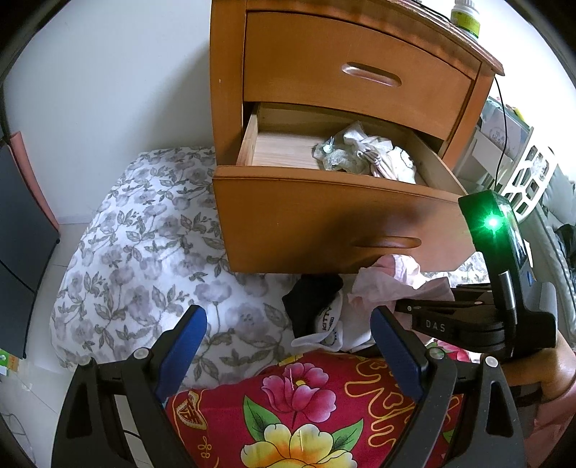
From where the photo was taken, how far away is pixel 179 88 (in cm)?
50.8

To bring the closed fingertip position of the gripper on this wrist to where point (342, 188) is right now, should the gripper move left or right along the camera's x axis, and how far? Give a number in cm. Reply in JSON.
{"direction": "right", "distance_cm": 4.6}

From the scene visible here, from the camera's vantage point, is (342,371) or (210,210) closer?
(342,371)

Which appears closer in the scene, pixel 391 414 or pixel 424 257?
pixel 391 414

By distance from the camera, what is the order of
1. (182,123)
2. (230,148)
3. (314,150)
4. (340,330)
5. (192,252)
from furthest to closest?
(182,123) > (192,252) > (314,150) > (230,148) > (340,330)

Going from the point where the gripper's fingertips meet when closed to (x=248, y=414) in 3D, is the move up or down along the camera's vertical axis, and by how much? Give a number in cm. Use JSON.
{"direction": "down", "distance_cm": 12.8}

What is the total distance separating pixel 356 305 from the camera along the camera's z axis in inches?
9.73

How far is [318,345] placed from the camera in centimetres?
25.9

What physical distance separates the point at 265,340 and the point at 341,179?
0.28 m

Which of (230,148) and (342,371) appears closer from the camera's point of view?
(342,371)

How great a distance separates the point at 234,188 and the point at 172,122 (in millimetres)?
674

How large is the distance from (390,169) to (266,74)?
227 millimetres

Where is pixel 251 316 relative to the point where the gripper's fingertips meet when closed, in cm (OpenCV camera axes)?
(-6.2, 8.6, 23.6)

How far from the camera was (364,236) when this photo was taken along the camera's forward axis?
0.753 ft

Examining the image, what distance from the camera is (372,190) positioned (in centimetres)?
17.8

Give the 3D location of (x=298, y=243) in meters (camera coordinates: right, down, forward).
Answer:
(0.012, -0.003, 0.235)

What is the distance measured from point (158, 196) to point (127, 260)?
8.09 inches

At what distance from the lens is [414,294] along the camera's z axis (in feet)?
0.60

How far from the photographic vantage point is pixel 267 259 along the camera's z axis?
10.15 inches

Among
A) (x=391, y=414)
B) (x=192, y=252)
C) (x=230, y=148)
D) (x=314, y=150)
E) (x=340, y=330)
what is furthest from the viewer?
(x=192, y=252)

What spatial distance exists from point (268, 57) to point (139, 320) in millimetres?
481

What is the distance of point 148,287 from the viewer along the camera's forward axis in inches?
14.56

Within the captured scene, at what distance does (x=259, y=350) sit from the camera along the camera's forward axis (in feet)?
1.09

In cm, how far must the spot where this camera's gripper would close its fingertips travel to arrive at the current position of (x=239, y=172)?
10.8

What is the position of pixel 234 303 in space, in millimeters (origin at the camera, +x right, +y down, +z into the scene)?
(-93, 101, 378)

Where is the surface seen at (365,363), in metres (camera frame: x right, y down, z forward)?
(0.082, 0.122, 0.199)

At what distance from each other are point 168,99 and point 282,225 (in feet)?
2.24
